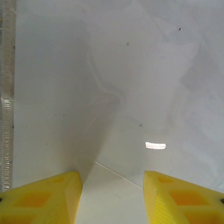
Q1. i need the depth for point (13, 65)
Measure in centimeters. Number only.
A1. 7.1

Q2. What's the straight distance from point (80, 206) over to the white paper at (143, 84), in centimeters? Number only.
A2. 7.0

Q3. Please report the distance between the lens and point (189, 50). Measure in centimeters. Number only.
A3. 9.1

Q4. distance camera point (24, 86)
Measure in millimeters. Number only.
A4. 74

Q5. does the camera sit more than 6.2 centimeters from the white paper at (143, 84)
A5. yes

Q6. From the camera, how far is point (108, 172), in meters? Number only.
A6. 0.094

